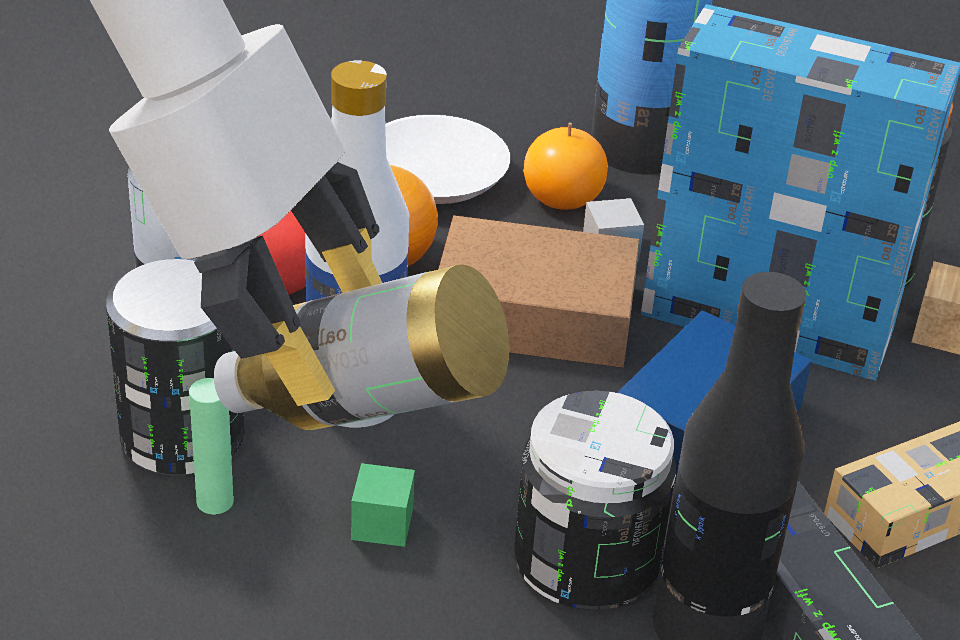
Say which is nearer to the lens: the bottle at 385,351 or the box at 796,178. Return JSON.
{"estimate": "bottle"}
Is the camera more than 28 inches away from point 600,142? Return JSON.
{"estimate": true}
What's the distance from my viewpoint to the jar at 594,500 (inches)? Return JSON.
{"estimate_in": 35.4}
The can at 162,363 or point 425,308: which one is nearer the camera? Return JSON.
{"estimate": "point 425,308"}
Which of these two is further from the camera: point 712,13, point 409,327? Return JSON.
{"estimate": "point 712,13"}
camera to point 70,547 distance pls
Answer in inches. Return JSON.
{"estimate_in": 38.2}
